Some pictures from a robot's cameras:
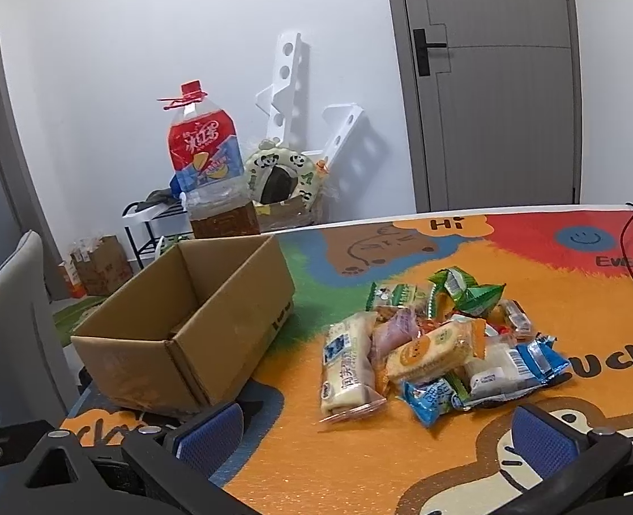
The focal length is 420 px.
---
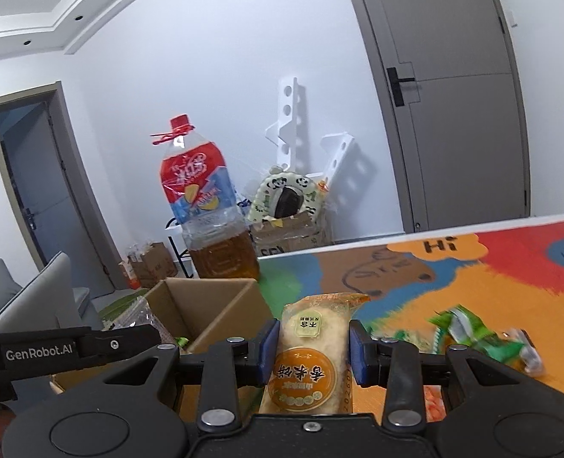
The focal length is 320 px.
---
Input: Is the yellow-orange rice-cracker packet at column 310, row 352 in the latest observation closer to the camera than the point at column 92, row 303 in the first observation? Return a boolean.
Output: true
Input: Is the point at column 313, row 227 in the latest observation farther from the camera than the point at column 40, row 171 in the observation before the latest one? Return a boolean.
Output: false
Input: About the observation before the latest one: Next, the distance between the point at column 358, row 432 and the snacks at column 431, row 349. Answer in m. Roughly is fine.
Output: 0.09
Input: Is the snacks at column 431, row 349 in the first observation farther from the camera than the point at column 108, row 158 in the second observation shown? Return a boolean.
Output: false
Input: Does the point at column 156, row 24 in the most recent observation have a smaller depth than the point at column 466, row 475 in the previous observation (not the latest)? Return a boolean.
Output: false
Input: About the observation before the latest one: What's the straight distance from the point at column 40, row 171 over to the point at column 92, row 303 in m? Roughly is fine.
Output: 1.01
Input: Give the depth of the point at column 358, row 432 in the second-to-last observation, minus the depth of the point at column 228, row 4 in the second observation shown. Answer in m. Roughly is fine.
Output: -1.34
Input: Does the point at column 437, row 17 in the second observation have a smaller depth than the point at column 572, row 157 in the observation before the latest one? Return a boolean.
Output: true
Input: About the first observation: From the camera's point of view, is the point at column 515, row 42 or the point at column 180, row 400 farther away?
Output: point at column 515, row 42
